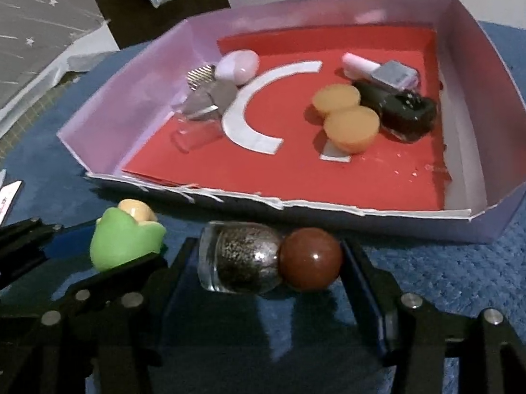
If this photo were mirrored by mistake, on which side of the glitter nail polish bottle at (241,258) would the toy appear, left or right?
right

In a frame centered on the glitter nail polish bottle at (241,258) with image x pointing right, is the x coordinate of the toy positive or negative?
negative

